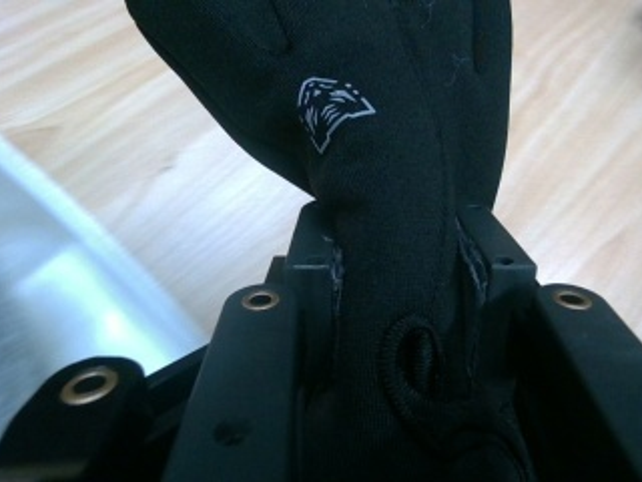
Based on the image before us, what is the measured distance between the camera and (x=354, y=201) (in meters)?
0.091

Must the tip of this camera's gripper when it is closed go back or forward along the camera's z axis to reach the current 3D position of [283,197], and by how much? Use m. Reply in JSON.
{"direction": "forward", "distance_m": 0.160}

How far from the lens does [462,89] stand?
0.106 meters

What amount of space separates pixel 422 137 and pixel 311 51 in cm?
3.1

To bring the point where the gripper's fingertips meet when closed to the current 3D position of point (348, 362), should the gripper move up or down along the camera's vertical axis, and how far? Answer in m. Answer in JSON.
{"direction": "down", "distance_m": 0.028}

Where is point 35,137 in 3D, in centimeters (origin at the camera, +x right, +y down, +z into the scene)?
(-16.6, -6.0, 26.9)

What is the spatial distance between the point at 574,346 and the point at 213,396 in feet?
0.168

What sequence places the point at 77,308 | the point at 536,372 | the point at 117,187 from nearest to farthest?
1. the point at 536,372
2. the point at 77,308
3. the point at 117,187

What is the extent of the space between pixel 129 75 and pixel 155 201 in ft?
0.308

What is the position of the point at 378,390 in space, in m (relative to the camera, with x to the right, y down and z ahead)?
(0.011, 0.028, 0.081)

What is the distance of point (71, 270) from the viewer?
240mm

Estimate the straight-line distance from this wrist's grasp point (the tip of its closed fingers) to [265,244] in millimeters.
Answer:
155

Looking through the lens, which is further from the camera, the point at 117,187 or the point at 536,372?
the point at 117,187

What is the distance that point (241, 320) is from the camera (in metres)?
0.072

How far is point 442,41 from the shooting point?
0.101 m

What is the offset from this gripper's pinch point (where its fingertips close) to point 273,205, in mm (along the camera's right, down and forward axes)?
(-42, -16, 157)

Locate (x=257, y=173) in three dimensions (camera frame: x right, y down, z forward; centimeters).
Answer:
(-3.8, -4.1, 27.1)

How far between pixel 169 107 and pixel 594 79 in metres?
0.318

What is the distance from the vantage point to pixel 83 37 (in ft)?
0.981

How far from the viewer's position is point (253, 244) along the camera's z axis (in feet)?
0.834

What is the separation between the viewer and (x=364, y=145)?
0.301 feet

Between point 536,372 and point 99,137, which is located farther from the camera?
point 99,137

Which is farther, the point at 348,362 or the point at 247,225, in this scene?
the point at 247,225

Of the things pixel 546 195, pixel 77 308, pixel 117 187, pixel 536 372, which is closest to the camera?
pixel 536 372

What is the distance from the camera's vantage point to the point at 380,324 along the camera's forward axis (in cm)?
8.3
